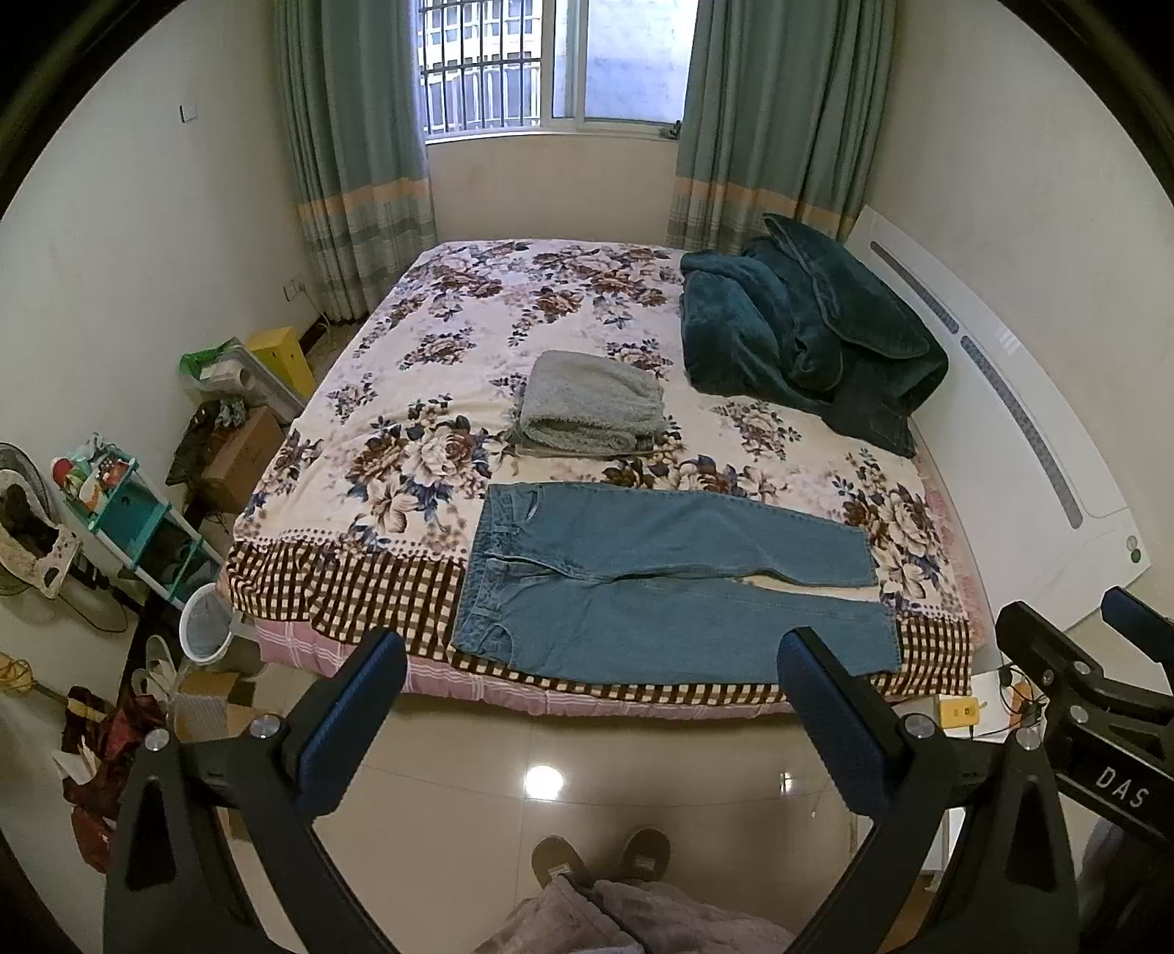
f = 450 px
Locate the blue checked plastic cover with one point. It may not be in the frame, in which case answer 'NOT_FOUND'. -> NOT_FOUND
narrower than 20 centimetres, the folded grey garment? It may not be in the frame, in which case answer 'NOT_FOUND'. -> No
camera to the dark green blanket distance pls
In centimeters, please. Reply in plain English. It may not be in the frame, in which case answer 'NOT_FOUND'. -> Measured from the camera, the dark green blanket is 107.4 centimetres away.
